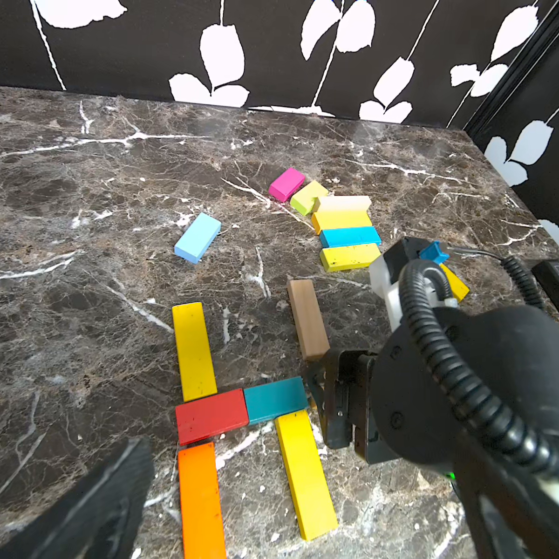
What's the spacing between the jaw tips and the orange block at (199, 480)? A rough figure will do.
0.20m.
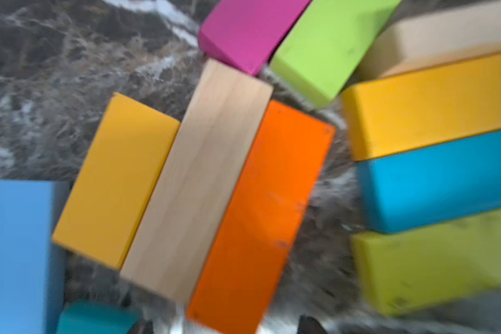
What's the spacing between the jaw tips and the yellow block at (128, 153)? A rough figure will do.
0.07m.
